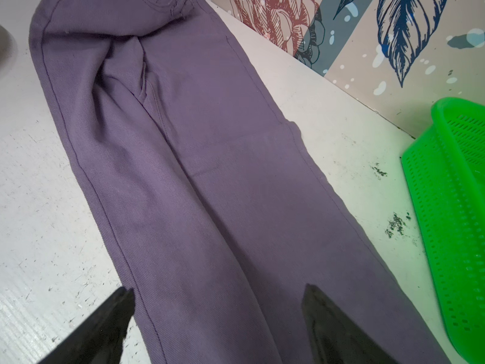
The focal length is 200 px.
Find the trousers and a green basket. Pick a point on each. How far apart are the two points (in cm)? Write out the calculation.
Trousers: at (226, 224), depth: about 26.6 cm
Green basket: at (457, 161), depth: about 26.4 cm
Offset across the image: about 30.9 cm
Depth offset = 26.6 - 26.4 = 0.2 cm
Straight-line distance = sqrt(offset across the image^2 + depth offset^2) = sqrt(30.9^2 + 0.2^2) = 30.9 cm
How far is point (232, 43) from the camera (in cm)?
45.0
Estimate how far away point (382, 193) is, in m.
0.34
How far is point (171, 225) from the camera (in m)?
0.25
